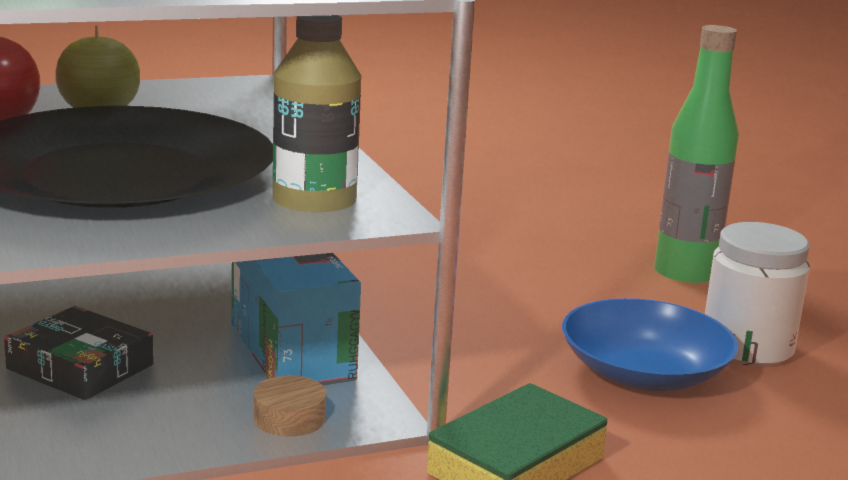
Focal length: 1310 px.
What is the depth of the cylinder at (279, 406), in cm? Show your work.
True size ≈ 4.9 cm
Endpoints: (253, 406), (325, 406)
Size in the image = 325 − 253 = 72 px
Distance = focal length × true size ÷ size in the image = 1310 × 4.9 ÷ 72 = 89.2 cm
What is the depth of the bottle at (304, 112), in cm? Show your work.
True size ≈ 5.7 cm
Endpoints: (273, 112), (359, 113)
Size in the image = √((359 − 273)² + (113 − 112)²) = 86 px
Distance = focal length × true size ÷ size in the image = 1310 × 5.7 ÷ 86 = 86.8 cm
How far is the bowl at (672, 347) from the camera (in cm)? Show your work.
True size ≈ 13.2 cm
Endpoints: (564, 334), (734, 355)
Size in the image = √((734 − 564)² + (355 − 334)²) = 171 px
Distance = focal length × true size ÷ size in the image = 1310 × 13.2 ÷ 171 = 101.1 cm
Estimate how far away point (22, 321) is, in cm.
104.0
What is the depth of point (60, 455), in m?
0.858
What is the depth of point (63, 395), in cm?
93.3
